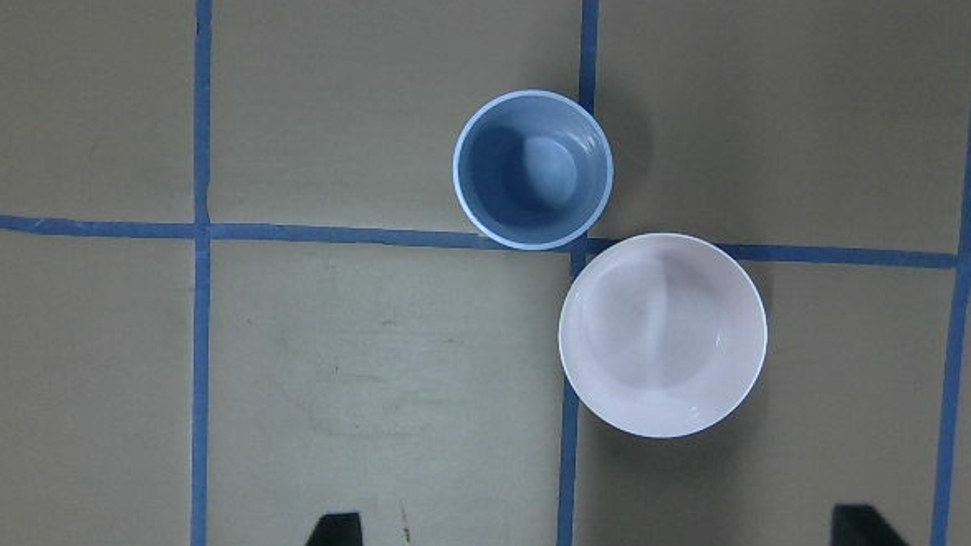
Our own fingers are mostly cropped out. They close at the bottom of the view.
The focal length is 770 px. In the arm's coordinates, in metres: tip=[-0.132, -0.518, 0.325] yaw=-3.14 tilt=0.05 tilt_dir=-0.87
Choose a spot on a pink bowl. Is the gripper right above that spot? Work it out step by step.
Pink bowl: at (662, 335)
Going straight down, the gripper lands at: (569, 309)
Offset right in the image ≈ 0.059 m
Offset up in the image ≈ -0.018 m
Image right, in the arm's axes = (cos(yaw), sin(yaw)) = (cos(-3.14), sin(-3.14)) = (-1.000, -0.002)
Image up, in the arm's axes = (-sin(yaw), cos(yaw)) = (0.002, -1.000)
Move = offset right · image right + offset up · image up = 0.059 · (-1.000, -0.002) + (-0.018) · (0.002, -1.000) = (-0.059, 0.018) m
Goal = tip + move = (-0.132, -0.518) + (-0.059, 0.018) = (-0.191, -0.500) m
Length of the move = √((-0.059)² + 0.018²) = 0.062 m
Lined up (within 0.02 m)? 0.062 ≥ 0.02, so no
